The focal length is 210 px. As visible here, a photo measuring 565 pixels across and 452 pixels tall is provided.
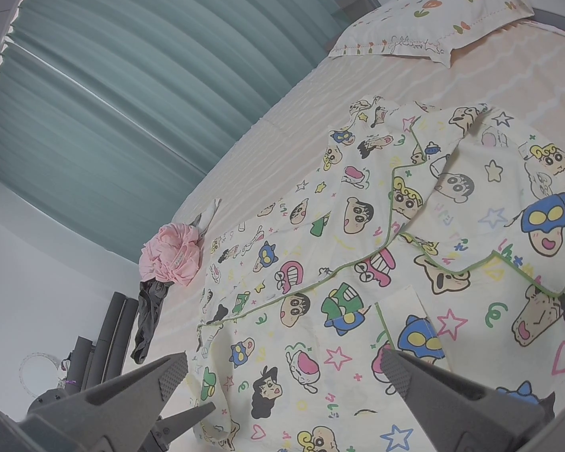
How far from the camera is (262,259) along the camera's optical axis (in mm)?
336

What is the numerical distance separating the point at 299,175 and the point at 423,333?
35.6cm

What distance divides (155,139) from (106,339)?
2.07 meters

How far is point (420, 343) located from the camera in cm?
13.0

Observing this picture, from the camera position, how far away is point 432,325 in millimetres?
133

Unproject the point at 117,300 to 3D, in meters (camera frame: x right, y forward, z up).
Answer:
(-1.958, 1.909, -0.826)

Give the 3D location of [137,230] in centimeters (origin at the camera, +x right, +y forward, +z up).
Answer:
(-154.4, 192.9, -1.0)

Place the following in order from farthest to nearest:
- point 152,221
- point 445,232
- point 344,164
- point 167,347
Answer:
1. point 152,221
2. point 167,347
3. point 344,164
4. point 445,232

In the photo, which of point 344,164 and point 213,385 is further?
point 344,164

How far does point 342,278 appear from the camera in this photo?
215 millimetres

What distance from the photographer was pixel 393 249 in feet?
0.63

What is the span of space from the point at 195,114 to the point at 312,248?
4.979 feet

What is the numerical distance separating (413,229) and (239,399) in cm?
29.7

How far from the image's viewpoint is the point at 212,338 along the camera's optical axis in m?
0.31

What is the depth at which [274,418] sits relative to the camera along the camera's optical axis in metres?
0.17

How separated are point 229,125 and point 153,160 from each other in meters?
0.69

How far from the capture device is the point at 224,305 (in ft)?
1.13

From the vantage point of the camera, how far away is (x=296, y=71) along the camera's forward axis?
4.091 ft

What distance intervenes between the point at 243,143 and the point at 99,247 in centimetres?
240.2

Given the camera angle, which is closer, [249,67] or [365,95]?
[365,95]

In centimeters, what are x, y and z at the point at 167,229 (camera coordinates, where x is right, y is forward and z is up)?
(-37.8, 62.6, -0.3)

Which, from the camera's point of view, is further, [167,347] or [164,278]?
[164,278]

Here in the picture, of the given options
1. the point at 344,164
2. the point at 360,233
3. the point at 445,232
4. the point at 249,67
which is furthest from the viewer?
the point at 249,67
